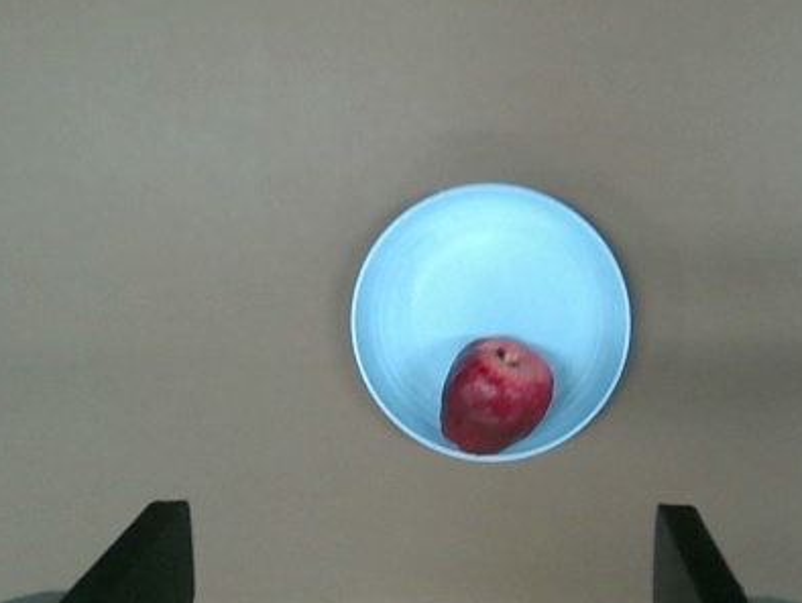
(1) How far back from the lens is the apple near [499, 381]?
Solution: 53.3 centimeters
(2) What forward distance along the approach axis separates the fingertips from the light blue plate near [491, 259]?
Solution: 41.7 centimeters
(3) If the gripper were to line up with the light blue plate near [491, 259], would it shift left or right?
Solution: Right
(4) If I wanted my jaws lined up with the apple near [499, 381], how far would I slide sideways?
Solution: Right 2.8 centimeters
(5) up or down in the cam view to aim at the light blue plate near [491, 259]
Solution: Up
